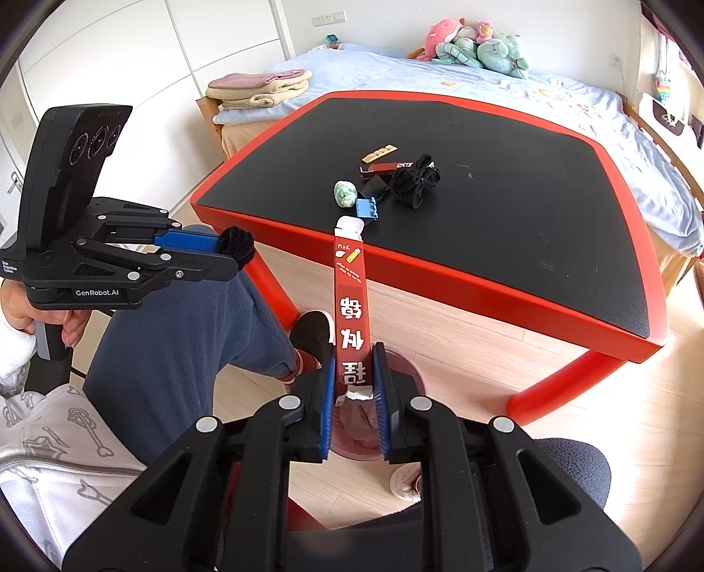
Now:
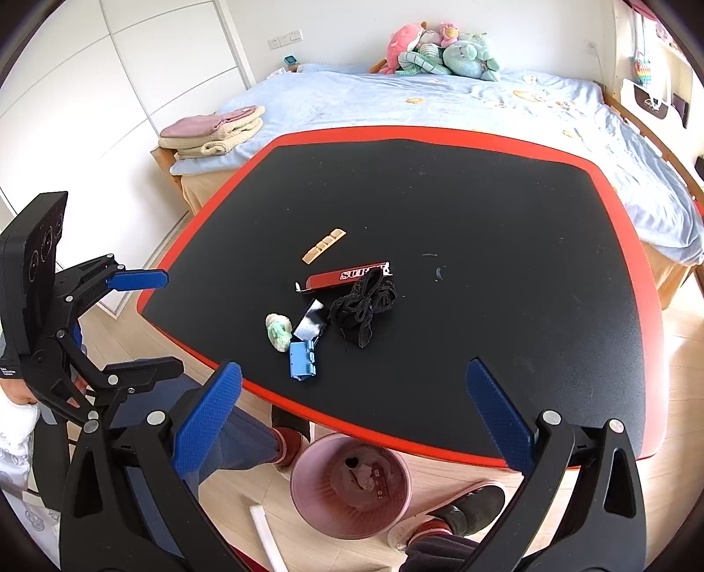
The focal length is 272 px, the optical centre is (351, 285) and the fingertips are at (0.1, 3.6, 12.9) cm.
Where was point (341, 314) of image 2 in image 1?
[400, 179]
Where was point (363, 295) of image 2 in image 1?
[418, 168]
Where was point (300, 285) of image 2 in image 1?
[363, 169]
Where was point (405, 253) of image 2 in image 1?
[444, 163]
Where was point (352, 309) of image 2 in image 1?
[411, 173]
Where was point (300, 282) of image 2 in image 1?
[363, 167]
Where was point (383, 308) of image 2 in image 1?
[431, 183]
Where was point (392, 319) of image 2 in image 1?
[437, 196]
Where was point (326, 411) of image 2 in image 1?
[385, 247]
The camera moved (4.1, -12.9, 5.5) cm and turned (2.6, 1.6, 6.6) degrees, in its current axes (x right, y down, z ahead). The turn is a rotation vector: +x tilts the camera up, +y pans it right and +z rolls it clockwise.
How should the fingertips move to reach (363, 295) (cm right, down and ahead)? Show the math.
In image 1: (418, 168)
Lens distortion: too large to triangulate
Estimated depth ≈ 22.3 cm
Right of the camera = (x - centre x) × depth / focal length = (363 - 351) × 22.3 / 272 = 1.0 cm
Down from the camera = (y - centre y) × depth / focal length = (295 - 285) × 22.3 / 272 = 0.8 cm
Offset = (right, down, depth) - fingertips = (1.0, 0.8, 22.3) - (0.1, 3.6, 12.9) = (0.9, -2.8, 9.4) cm
Between the fingers? no
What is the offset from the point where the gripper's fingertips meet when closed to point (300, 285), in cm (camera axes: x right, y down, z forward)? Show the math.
In image 1: (363, 169)
Lens distortion: small
Without the rotation = (363, 169) rotated by (-2.6, -1.6, -6.6) degrees = (343, 183)
Shift in y = 183 - 285 = -102 px
Pixels from centre = 183 - 285 = -102 px
Depth = (focal length × move down - pixels from centre × move ahead) / shift = (272 × (-12.9) - (-102) × 5.5) / (-102) = (-3508.8 - (-561)) / (-102) = -2947.8 / (-102) = 28.9 cm
Right of the camera = (x - centre x) × depth / focal length = (300 - 351) × 28.9 / 272 = -5.4 cm
Down from the camera = (y - centre y) × depth / focal length = (285 - 285) × 28.9 / 272 = 0.0 cm
Offset = (right, down, depth) - fingertips = (-5.4, 0.0, 28.9) - (0.1, 3.6, 12.9) = (-5.5, -3.6, 16.0) cm
Between the fingers? no
